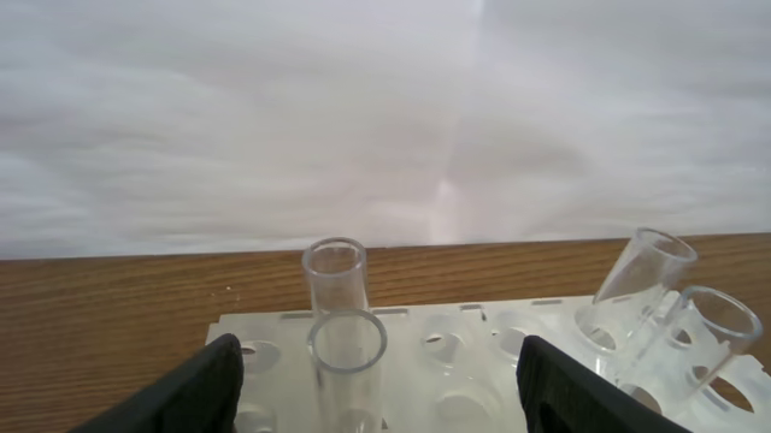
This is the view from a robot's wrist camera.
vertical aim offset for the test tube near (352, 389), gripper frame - down 3 centimetres
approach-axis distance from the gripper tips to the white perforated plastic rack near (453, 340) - 3 centimetres
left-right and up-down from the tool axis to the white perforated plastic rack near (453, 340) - right 2 centimetres / down 2 centimetres
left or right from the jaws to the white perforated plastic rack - right
